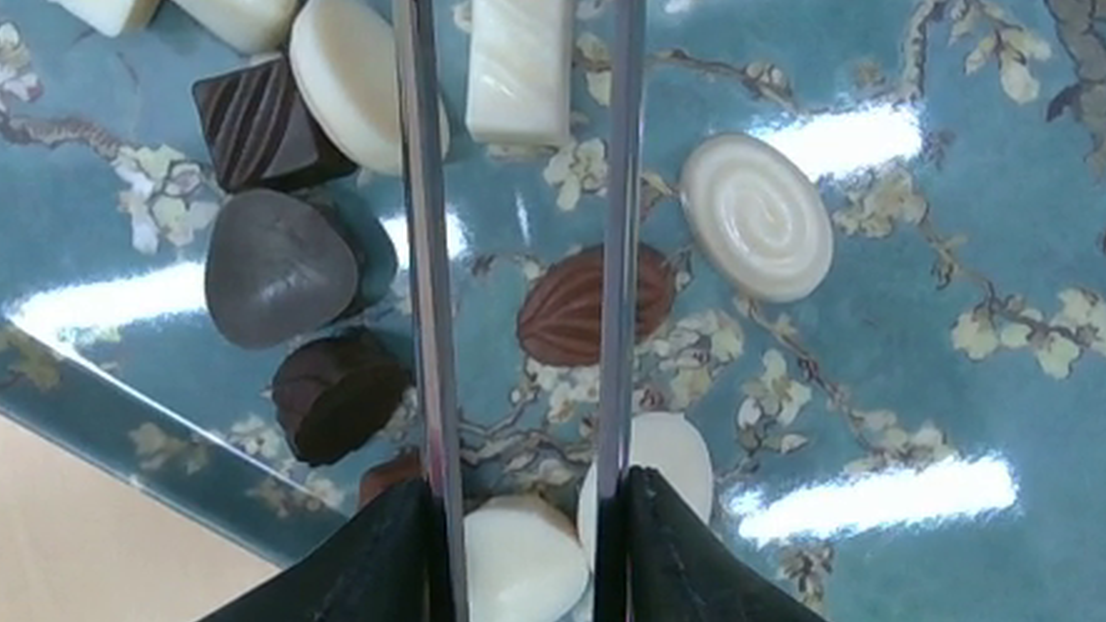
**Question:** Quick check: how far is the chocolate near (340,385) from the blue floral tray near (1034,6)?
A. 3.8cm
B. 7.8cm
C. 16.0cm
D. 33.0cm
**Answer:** C

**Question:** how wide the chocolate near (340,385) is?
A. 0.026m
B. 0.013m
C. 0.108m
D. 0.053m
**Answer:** A

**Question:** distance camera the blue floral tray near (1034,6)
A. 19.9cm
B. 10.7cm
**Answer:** A

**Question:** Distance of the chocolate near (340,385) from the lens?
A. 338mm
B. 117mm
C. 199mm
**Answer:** C

